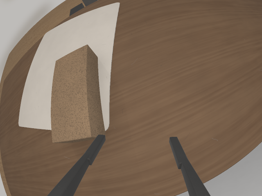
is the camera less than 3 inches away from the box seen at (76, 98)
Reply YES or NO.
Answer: NO.
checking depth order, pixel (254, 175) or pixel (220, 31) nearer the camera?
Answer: pixel (220, 31)
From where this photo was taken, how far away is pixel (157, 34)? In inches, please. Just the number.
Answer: 7.6
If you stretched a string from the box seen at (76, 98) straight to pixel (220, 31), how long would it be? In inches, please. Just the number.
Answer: 10.7
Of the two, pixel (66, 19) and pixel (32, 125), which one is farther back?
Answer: pixel (66, 19)
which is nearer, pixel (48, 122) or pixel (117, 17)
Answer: pixel (48, 122)
